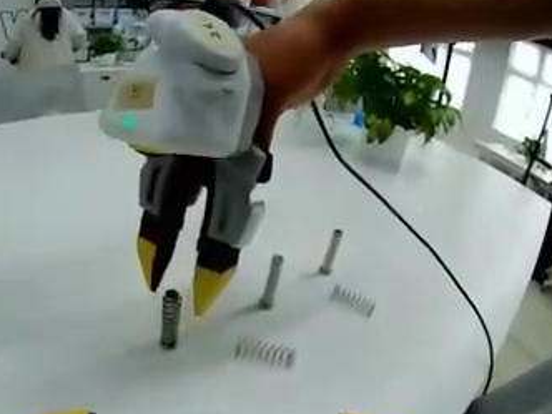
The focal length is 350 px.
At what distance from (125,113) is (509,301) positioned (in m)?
0.59

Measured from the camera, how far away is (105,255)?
0.37m

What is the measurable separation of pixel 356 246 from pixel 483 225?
0.47m

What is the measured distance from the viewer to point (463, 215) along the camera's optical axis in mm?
785

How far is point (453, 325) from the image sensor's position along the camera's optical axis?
389 mm

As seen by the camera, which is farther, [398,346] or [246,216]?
[398,346]

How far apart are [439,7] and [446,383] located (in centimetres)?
33.2

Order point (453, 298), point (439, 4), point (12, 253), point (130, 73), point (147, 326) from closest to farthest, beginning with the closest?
point (130, 73) → point (439, 4) → point (147, 326) → point (12, 253) → point (453, 298)

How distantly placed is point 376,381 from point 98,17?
6004 mm

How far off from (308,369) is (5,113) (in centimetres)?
126.9

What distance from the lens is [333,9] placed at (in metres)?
0.21

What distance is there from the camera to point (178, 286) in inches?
13.74

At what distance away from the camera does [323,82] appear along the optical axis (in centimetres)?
23.8

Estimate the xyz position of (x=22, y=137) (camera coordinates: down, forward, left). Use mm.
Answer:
(-205, 719, 630)

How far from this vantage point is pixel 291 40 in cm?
20.7

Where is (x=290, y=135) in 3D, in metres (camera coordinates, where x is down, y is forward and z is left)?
(-0.220, 1.072, -0.047)

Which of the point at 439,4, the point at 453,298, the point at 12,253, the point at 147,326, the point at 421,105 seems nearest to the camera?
the point at 439,4

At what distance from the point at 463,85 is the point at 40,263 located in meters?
6.14

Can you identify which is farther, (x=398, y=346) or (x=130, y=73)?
(x=398, y=346)

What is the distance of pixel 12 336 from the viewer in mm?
231

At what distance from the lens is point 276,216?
0.54 meters

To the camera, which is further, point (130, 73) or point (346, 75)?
point (346, 75)

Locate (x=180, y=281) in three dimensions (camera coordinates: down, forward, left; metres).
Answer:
(0.079, 0.358, 0.101)
